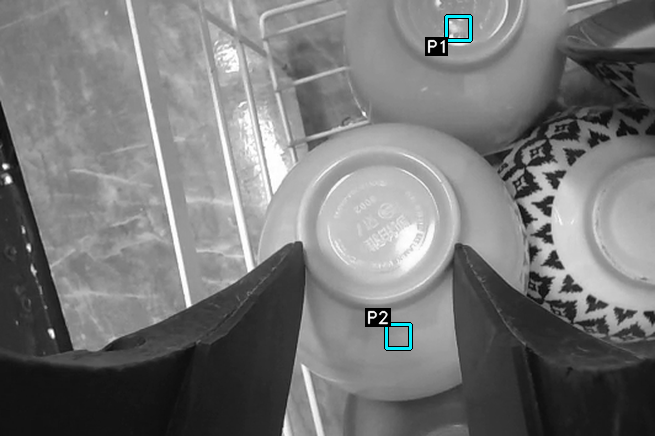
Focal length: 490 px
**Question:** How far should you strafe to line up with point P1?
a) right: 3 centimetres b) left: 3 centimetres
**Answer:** a

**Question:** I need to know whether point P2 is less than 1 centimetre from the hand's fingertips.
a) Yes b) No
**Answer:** b

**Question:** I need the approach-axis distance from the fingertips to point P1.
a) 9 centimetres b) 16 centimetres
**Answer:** a

